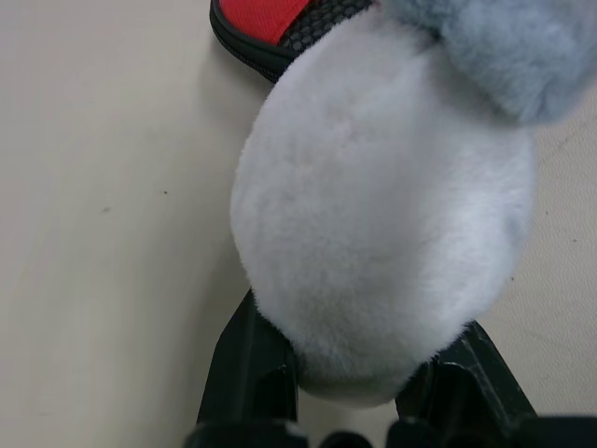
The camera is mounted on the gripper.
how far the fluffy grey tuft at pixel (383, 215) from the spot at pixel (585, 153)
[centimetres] 9.2
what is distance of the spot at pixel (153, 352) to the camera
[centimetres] 12.5
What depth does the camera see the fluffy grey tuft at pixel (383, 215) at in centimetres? 5.4
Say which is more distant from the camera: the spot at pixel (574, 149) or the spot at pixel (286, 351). spot at pixel (574, 149)
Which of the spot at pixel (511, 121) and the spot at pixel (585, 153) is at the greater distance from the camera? spot at pixel (585, 153)
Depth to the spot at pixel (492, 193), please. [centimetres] 5.5
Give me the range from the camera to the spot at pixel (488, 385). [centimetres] 5.9
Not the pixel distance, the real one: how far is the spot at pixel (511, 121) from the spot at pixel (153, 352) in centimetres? 12.3
